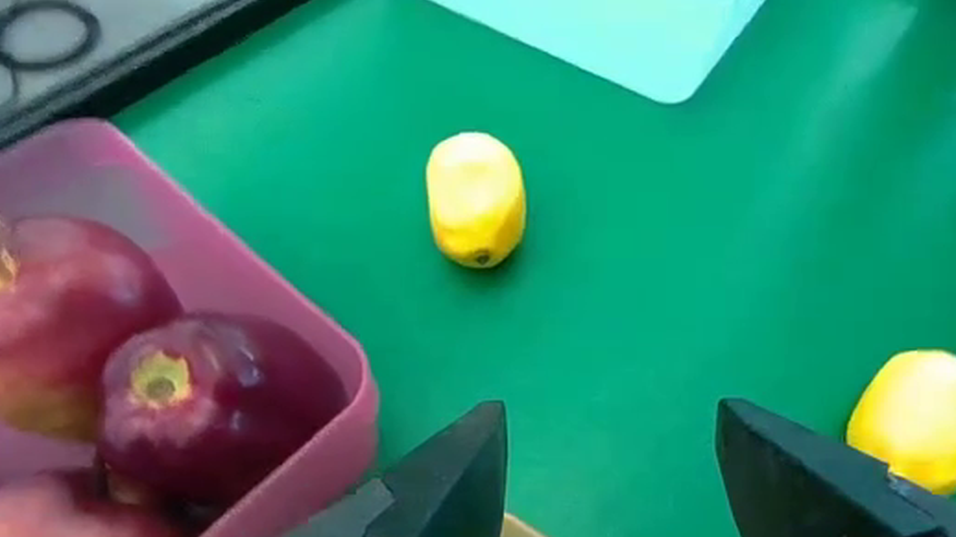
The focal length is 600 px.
Is the strip of image to the left of the yellow lemon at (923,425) narrower than the strip to its right? no
A guess about which side of the yellow lemon the red fruit at (61,286) is on turned out correct. Which side was guessed, right or left? left
If the right half of the photo were blacked out, could you still see the red fruit at (61,286)? yes
In image coordinates where y increases downward, which object has the smaller y value: the yellow lemon or the red fruit at (61,286)? the red fruit
